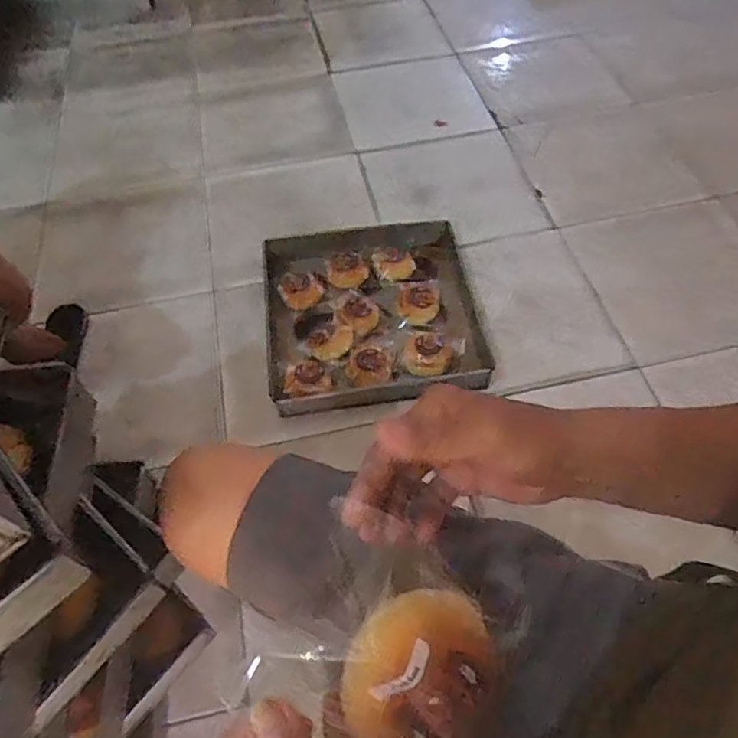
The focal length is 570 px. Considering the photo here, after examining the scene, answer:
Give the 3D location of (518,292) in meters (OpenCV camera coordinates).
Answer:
(0.307, -0.158, 1.161)

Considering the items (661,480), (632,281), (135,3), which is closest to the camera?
(661,480)

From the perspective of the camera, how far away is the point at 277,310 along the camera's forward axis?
1151mm

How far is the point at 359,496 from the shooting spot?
32.8 centimetres

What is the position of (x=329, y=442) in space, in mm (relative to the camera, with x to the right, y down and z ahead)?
(-71, 133, 1021)

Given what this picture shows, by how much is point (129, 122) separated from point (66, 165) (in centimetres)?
19.3

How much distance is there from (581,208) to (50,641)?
52.12 inches

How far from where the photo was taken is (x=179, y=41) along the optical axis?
1702 mm

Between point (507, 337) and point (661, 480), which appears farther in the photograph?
point (507, 337)

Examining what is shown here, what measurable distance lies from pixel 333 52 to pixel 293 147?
37.6cm

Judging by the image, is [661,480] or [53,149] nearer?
[661,480]

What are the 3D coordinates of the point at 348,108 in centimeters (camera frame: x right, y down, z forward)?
(-5.4, -68.9, 149.4)

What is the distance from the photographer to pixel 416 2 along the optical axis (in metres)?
1.585

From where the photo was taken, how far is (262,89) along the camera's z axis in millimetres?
1607

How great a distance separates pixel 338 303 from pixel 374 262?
0.407ft

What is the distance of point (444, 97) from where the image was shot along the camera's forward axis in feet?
4.898

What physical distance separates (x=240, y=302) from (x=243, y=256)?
129 mm

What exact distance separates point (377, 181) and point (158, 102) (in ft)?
1.944

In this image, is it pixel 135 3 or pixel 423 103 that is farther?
pixel 135 3

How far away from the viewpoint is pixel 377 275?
1.184 meters

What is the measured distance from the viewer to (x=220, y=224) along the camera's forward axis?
129.9 cm

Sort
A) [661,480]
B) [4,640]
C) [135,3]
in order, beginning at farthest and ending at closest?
1. [135,3]
2. [4,640]
3. [661,480]

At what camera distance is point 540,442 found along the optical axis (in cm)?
32.2
